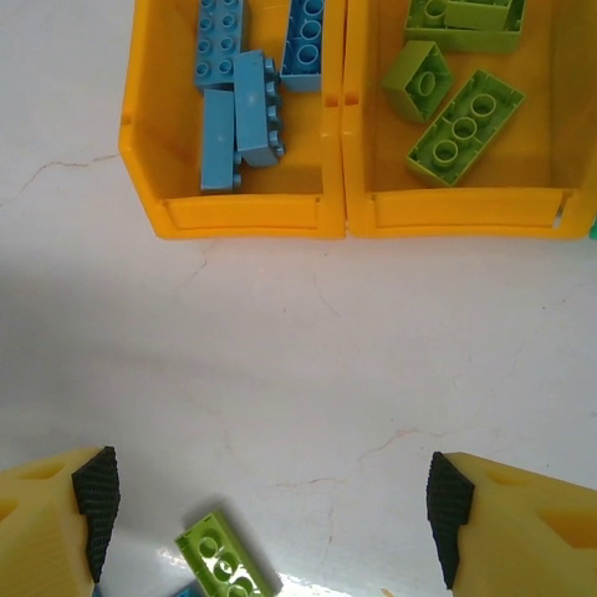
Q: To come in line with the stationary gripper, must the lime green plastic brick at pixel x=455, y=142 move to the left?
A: Yes
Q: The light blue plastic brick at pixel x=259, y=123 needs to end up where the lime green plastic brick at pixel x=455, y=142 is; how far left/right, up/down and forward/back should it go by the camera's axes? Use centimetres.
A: 11.0 centimeters to the right, then 1.7 centimeters down, then 2.0 centimeters back
